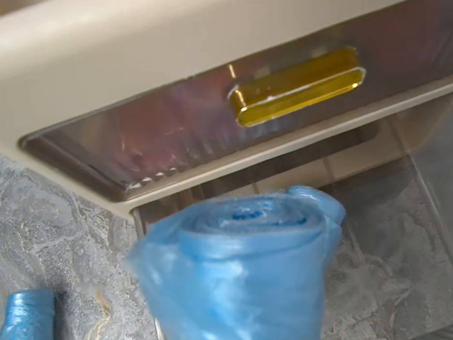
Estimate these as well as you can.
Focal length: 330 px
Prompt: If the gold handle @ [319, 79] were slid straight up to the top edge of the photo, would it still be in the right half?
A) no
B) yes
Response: B

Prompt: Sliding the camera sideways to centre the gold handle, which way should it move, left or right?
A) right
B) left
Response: A

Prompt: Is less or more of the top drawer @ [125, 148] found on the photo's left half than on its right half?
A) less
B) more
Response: B

